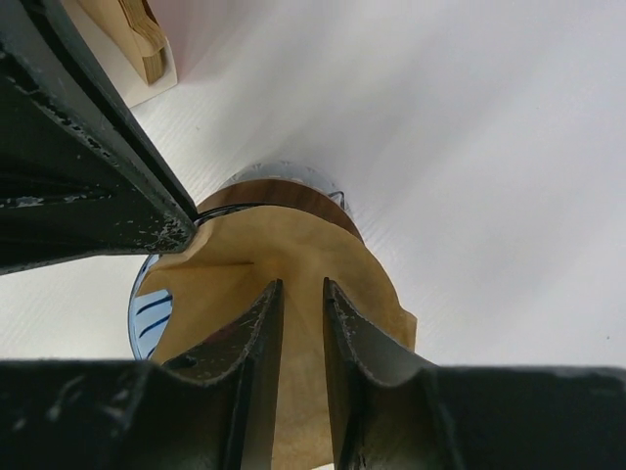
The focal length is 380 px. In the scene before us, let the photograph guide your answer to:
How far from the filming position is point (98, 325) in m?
0.30

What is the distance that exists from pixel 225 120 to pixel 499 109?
199 mm

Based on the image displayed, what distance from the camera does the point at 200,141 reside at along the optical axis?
273 millimetres

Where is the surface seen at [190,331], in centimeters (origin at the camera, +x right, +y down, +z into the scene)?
(-4.1, 3.1, 12.8)

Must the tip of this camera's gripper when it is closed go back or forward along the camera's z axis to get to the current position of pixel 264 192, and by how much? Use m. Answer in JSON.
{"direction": "forward", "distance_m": 0.028}

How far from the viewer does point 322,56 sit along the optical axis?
0.866 ft

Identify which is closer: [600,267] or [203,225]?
[203,225]

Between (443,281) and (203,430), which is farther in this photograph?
(443,281)

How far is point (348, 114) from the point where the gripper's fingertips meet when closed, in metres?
0.17

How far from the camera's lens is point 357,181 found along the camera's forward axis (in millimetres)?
285

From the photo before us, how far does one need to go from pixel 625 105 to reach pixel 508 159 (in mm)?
94

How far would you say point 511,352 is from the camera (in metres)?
0.33

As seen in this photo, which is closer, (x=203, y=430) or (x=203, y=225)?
(x=203, y=430)

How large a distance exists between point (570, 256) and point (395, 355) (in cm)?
29.7

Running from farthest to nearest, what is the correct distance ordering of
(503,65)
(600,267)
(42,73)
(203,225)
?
(600,267), (503,65), (203,225), (42,73)

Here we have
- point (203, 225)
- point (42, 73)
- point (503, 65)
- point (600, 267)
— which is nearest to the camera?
point (42, 73)

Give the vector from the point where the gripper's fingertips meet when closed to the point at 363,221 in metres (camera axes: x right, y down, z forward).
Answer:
(0.042, -0.033, 0.143)

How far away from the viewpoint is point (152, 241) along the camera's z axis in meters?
0.12

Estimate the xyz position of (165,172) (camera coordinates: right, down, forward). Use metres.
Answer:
(-0.043, -0.019, 0.111)

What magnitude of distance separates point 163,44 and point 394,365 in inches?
8.83

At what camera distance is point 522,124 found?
281 millimetres

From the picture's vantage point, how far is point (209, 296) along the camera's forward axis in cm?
13.3

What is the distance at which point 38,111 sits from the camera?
0.226 ft

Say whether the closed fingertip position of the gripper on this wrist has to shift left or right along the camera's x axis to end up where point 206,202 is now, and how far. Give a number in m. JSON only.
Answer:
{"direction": "left", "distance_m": 0.046}

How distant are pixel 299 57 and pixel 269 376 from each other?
0.752ft

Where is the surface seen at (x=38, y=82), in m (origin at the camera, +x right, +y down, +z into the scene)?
(-0.046, -0.026, 0.064)

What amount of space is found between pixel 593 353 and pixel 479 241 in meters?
0.15
